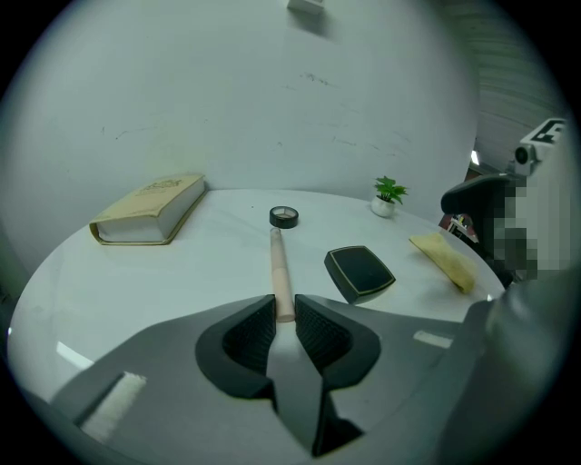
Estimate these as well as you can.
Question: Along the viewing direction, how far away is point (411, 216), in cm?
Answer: 36.9 cm.

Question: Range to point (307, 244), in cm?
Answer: 19.5 cm.

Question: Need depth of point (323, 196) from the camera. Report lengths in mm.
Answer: 388 mm.

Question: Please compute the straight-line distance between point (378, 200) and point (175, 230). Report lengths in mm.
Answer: 426 mm.

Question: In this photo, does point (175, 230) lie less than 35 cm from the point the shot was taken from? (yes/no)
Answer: Yes.

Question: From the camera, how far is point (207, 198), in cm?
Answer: 29.4 cm.

